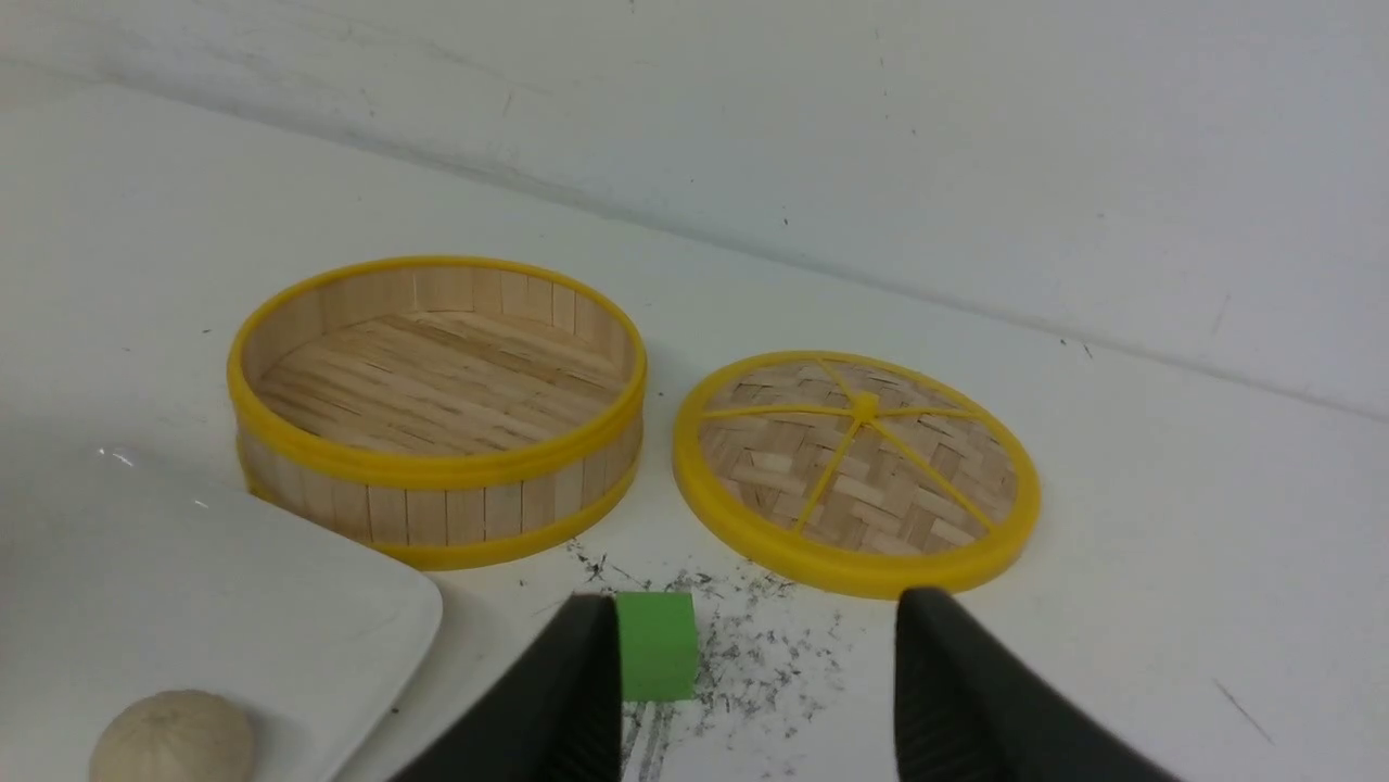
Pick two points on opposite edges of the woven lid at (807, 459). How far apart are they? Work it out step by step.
Actual size ≈ 21.1 cm
Edges: (679, 420), (1029, 528)
Size in pixels = √((1029 − 679)² + (528 − 420)²) = 366 px
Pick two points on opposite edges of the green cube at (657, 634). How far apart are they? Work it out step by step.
Actual size ≈ 4.8 cm
Edges: (654, 592), (663, 701)
Size in pixels = √((663 − 654)² + (701 − 592)²) = 109 px
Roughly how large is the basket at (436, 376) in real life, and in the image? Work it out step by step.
Actual size ≈ 20.1 cm
Edges: (236, 412), (640, 412)
Size in pixels = 640 − 236 = 404 px
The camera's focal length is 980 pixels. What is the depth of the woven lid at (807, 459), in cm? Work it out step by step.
Distance = focal length × actual size / size in pixels = 980 × 21.1 / 366 = 56.5 cm
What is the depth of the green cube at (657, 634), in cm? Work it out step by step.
Distance = focal length × actual size / size in pixels = 980 × 4.8 / 109 = 43.2 cm
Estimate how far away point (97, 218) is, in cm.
76.2
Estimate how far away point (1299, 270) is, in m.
0.696
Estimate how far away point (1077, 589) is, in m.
0.541
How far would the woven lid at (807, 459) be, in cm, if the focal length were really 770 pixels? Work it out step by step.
Distance = focal length × actual size / size in pixels = 770 × 21.1 / 366 = 44.4 cm
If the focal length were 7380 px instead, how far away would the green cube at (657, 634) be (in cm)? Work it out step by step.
Distance = focal length × actual size / size in pixels = 7380 × 4.8 / 109 = 325.0 cm
